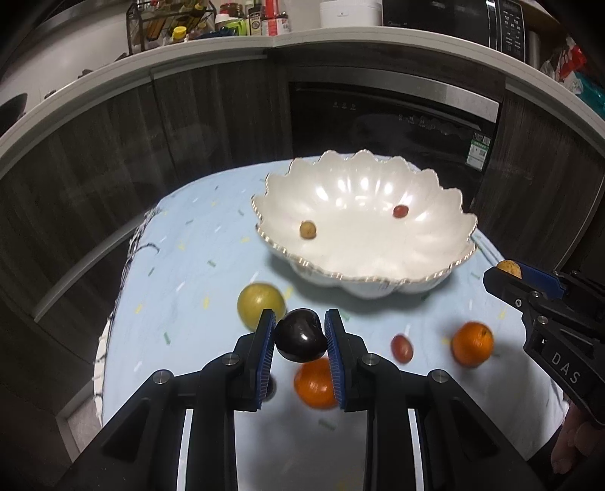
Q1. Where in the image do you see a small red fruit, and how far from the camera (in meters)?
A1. (400, 210), 0.326 meters

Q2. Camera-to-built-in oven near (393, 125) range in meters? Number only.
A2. 0.480

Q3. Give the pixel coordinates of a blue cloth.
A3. (197, 264)

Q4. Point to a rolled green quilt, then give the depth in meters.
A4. not in frame

